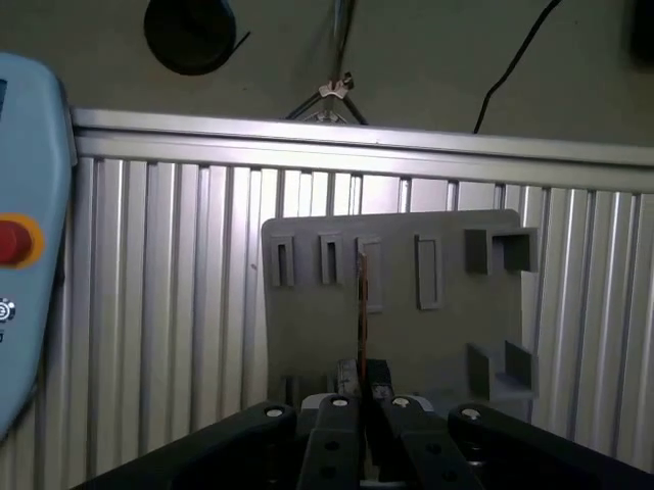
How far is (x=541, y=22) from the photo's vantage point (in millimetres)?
1134

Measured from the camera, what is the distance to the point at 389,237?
316 millimetres

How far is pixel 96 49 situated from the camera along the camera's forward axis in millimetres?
1088

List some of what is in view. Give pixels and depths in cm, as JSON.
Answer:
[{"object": "slatted tabletop", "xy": [154, 307], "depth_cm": 31.5}]

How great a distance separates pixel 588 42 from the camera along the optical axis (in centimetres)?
116.7

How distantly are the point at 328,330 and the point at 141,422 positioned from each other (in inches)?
6.52

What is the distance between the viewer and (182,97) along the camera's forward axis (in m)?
1.098

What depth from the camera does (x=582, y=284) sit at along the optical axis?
0.338 metres

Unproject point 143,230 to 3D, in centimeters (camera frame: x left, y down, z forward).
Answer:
(14.2, -1.5, 31.0)

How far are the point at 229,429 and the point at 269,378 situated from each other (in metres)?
0.227

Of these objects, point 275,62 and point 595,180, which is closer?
point 595,180

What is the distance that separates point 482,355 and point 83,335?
309 mm

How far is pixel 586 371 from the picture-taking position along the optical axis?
13.45 inches

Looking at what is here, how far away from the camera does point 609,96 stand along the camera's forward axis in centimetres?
117.9

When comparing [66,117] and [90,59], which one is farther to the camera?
[90,59]

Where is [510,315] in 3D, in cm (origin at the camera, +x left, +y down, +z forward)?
(-14.9, 5.4, 32.9)

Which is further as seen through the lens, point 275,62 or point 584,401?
point 275,62

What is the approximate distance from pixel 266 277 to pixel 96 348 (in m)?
0.147
